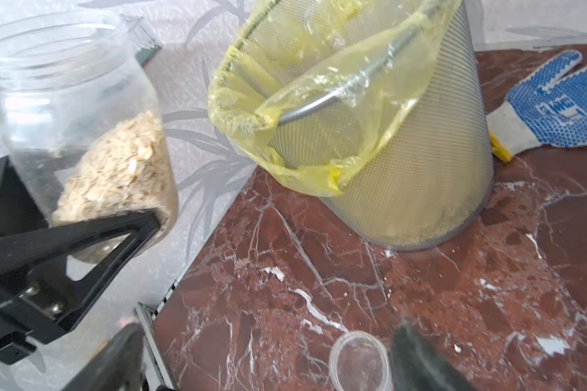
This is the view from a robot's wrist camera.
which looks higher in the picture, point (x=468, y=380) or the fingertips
the fingertips
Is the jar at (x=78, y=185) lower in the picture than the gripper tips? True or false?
false
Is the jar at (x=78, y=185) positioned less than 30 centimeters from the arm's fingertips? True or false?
true
